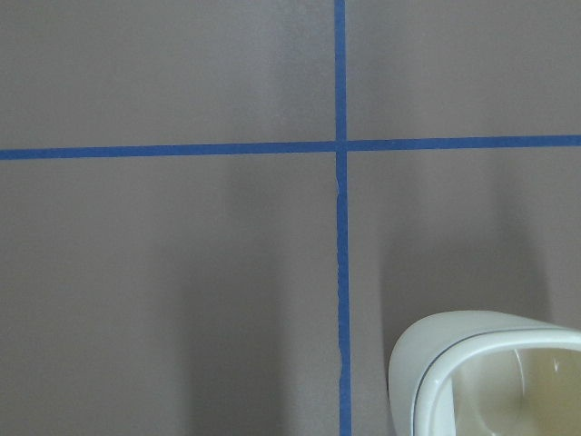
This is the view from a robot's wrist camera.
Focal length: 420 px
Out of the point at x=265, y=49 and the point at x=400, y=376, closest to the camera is the point at x=400, y=376.
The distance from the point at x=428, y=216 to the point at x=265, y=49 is 8.6 in.
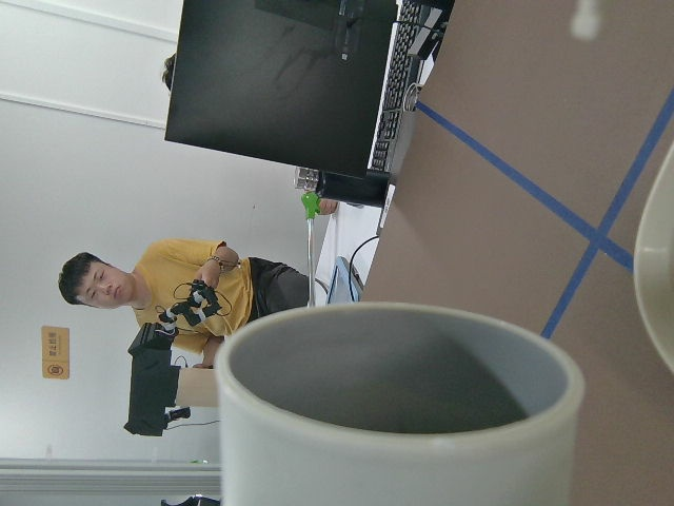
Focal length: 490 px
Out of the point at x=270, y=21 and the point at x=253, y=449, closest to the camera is the point at x=253, y=449.
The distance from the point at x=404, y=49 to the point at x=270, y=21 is 12.4 in.
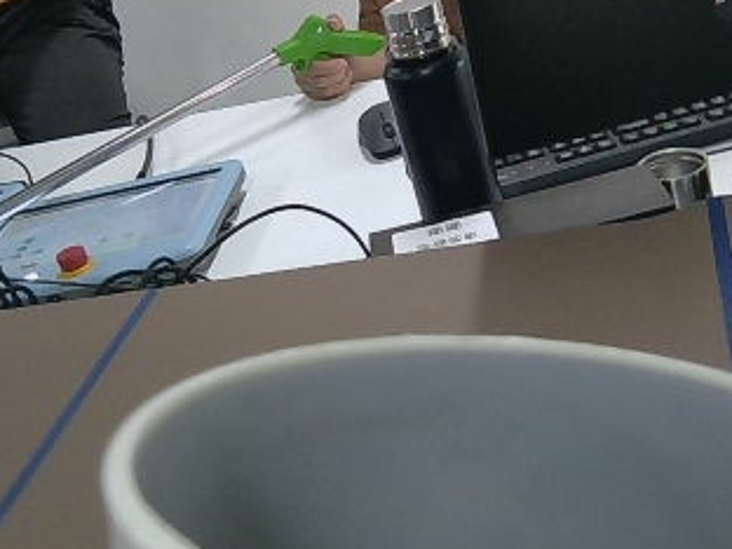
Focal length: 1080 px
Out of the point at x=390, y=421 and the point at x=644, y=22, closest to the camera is the point at x=390, y=421.
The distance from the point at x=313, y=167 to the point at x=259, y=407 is 42.2 in.
